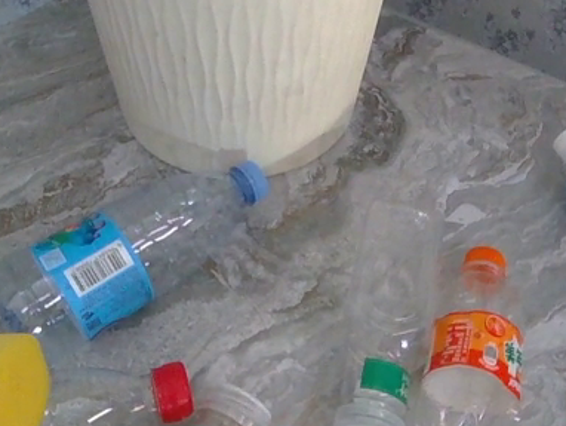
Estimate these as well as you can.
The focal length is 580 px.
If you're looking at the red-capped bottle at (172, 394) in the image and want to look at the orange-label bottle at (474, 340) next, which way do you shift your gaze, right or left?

Right

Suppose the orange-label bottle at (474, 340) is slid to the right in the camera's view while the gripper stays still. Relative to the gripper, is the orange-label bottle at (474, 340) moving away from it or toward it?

Away from it

